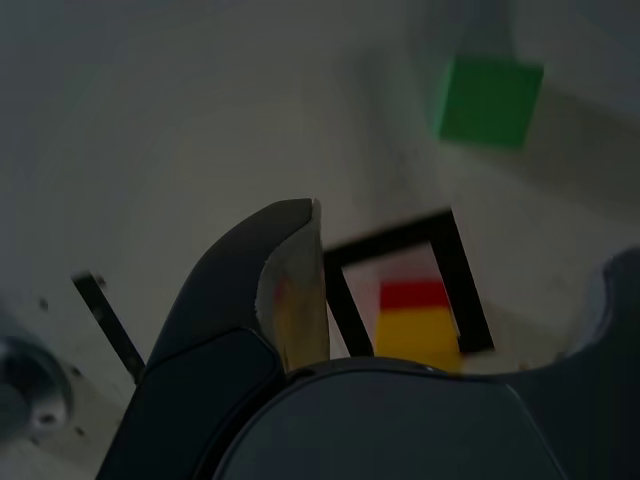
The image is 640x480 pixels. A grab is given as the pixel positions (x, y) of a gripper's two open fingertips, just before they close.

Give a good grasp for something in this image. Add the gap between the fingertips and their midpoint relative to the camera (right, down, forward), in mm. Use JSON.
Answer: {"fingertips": [[416, 99], [537, 110]], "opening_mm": 63, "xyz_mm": [86, -73, 209]}

